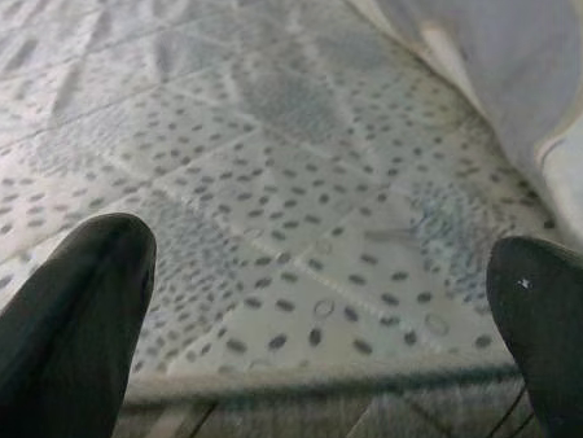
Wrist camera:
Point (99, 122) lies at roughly thirty-five centimetres from the camera.
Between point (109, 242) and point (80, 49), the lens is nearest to point (109, 242).
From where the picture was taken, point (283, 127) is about thirty-six centimetres away.
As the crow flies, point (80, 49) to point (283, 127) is twenty-two centimetres.
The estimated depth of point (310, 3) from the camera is fifty-nine centimetres.
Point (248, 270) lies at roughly twenty-five centimetres from the camera.
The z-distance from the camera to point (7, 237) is twenty-six centimetres.
